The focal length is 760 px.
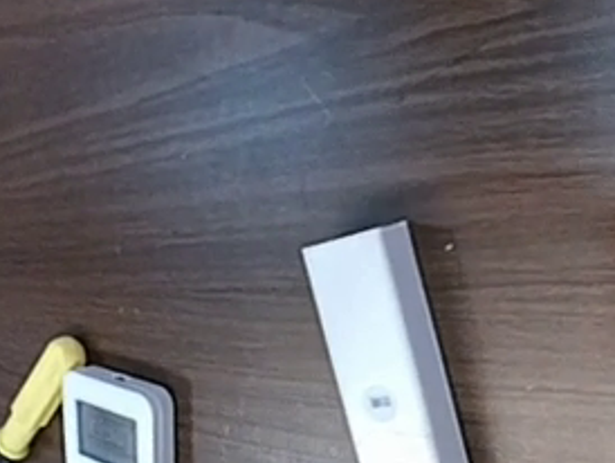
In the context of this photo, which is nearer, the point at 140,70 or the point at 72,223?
the point at 140,70

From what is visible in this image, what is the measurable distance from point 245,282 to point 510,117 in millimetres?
117

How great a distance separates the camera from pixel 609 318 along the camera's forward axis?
0.724 ft

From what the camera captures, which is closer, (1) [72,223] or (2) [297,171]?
(2) [297,171]

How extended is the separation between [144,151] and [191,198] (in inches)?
1.23

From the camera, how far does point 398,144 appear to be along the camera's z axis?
251mm

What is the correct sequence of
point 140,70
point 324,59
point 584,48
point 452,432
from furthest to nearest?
point 140,70 > point 324,59 > point 452,432 > point 584,48

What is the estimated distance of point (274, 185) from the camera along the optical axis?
0.277m

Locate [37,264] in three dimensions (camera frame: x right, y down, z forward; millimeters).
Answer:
(-129, 15, 348)

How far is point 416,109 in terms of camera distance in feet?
0.812

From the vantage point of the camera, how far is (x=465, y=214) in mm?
242

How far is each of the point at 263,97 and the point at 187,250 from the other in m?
0.069

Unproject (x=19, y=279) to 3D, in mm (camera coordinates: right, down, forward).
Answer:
(-142, 23, 356)

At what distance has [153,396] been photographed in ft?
0.992

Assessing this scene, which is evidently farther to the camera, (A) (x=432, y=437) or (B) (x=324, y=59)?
(B) (x=324, y=59)

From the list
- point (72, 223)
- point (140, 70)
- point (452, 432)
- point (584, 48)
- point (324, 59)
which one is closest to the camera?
point (584, 48)

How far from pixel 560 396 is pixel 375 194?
91mm

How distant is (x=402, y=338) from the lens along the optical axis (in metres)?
0.229

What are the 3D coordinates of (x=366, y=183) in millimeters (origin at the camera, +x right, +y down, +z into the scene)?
(20, -16, 258)

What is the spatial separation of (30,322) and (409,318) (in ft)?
0.682

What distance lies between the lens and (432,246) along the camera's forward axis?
0.815ft

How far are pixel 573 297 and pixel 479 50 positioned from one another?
0.275ft

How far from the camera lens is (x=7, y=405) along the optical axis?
14.68 inches
